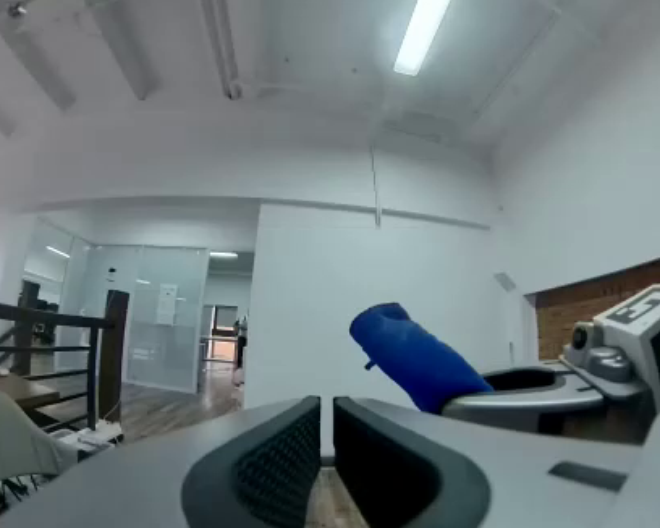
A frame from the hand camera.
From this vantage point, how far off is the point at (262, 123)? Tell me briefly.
Roughly 2.28 m from the viewpoint.
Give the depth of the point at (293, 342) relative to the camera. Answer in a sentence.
Its depth is about 1.80 m.
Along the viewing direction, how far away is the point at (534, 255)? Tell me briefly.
Approximately 1.99 m.
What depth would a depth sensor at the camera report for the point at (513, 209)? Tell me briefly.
Around 2.29 m.
